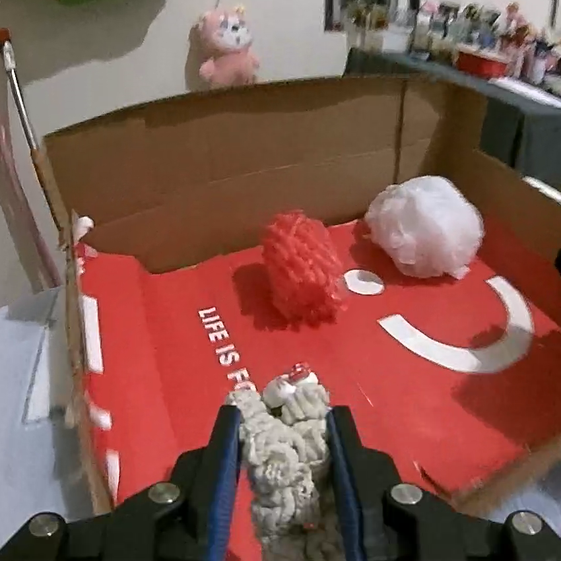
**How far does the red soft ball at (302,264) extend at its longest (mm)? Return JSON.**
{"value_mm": 77}

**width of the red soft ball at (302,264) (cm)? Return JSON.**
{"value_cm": 4.7}

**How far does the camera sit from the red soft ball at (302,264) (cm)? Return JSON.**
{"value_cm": 24.6}

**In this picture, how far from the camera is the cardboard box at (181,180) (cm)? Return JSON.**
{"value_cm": 27.4}

